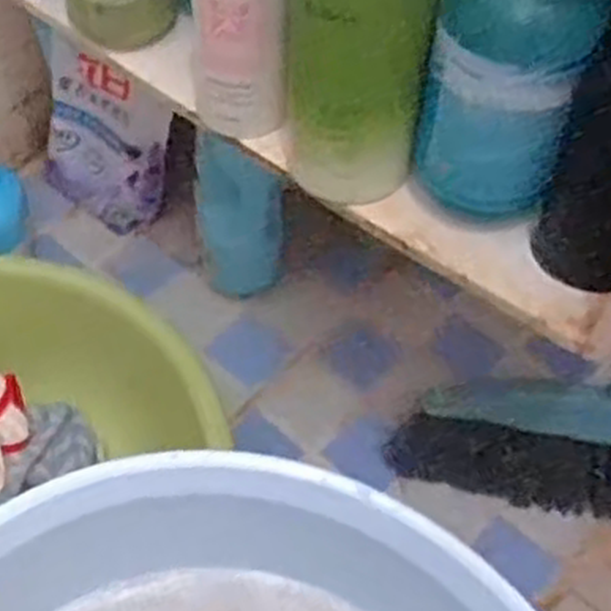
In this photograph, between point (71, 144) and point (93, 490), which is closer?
point (93, 490)

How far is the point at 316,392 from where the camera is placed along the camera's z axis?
94.0cm

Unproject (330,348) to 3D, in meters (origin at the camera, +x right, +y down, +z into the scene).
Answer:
(0.021, 0.042, 0.946)

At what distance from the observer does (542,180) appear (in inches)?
22.01

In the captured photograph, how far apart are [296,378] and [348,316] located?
8.1cm

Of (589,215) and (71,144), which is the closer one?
(589,215)

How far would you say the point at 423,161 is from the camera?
57.9 centimetres

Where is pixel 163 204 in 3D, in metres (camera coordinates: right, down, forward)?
(-0.152, -0.107, 0.969)

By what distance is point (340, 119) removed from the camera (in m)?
0.563

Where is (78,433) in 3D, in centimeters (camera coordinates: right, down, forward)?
(-20.8, 11.6, 83.1)

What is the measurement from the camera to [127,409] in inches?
32.01

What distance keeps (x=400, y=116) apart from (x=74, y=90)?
48.9 cm

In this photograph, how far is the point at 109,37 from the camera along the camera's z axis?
675 millimetres

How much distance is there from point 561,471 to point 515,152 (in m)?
0.435

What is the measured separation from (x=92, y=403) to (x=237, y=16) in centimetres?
41.3

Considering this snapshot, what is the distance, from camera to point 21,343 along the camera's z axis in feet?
2.720

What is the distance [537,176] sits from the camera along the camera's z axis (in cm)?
55.9

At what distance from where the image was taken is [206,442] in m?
0.759

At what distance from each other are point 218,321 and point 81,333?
225mm

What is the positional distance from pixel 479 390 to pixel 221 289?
0.280m
